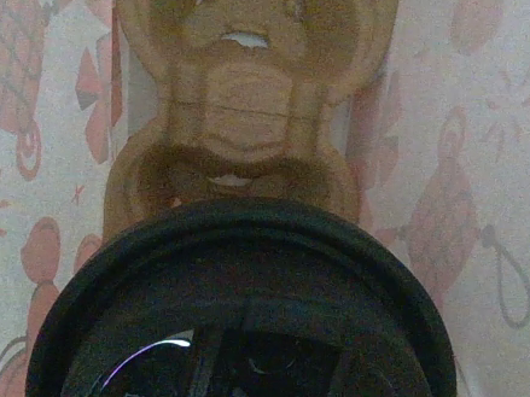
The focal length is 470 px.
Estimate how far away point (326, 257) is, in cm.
8.8
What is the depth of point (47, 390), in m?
0.093
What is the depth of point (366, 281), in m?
0.089
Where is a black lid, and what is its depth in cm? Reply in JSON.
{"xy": [243, 362], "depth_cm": 7.8}
